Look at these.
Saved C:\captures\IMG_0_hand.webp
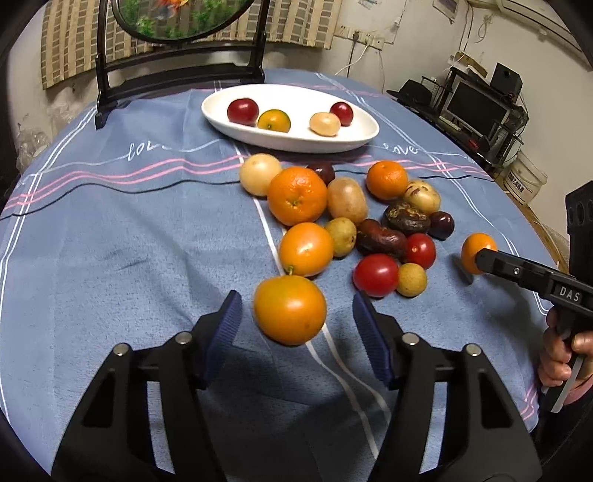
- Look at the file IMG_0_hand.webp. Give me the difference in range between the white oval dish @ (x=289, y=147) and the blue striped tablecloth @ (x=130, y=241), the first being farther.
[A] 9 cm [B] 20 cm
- [A] 9 cm
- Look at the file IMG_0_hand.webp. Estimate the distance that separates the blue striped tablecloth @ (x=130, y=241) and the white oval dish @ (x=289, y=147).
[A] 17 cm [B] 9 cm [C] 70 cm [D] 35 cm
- [A] 17 cm
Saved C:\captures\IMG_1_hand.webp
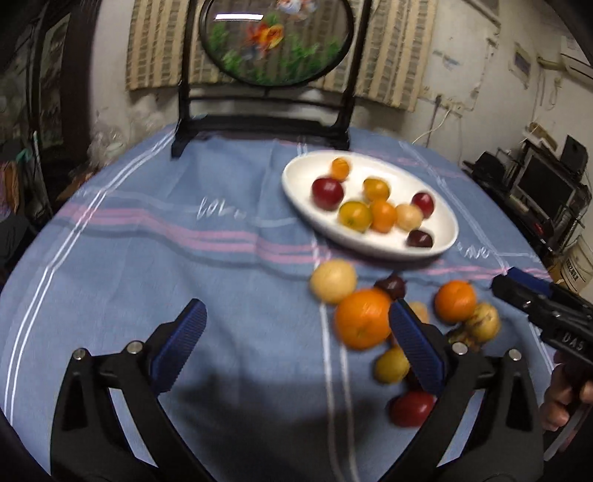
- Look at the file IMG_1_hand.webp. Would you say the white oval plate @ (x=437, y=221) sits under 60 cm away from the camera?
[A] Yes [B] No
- [A] Yes
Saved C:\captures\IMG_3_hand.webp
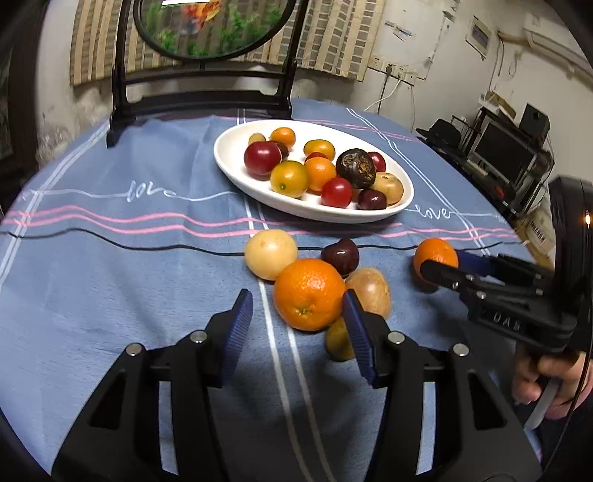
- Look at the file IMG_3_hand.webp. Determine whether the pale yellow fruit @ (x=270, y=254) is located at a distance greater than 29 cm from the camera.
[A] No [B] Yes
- [A] No
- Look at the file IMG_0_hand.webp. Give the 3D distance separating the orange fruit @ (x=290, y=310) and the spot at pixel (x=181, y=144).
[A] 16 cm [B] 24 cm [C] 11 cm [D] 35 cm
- [B] 24 cm
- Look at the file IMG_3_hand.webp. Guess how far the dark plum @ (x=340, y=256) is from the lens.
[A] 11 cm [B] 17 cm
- [B] 17 cm
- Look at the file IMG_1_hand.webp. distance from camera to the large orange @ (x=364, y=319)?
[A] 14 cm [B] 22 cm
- [A] 14 cm
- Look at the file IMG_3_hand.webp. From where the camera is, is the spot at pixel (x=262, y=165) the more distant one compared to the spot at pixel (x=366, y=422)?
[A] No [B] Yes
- [B] Yes
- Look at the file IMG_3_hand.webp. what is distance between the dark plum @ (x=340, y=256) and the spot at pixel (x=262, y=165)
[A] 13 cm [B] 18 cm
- [A] 13 cm
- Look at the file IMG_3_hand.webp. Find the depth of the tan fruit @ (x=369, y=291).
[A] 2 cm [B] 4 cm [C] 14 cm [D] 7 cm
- [C] 14 cm
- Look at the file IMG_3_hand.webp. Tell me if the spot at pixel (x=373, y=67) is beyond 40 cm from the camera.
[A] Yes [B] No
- [A] Yes
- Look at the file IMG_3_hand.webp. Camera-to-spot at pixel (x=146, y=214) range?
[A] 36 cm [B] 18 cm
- [B] 18 cm
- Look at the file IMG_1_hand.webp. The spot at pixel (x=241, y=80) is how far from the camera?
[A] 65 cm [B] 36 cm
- [B] 36 cm
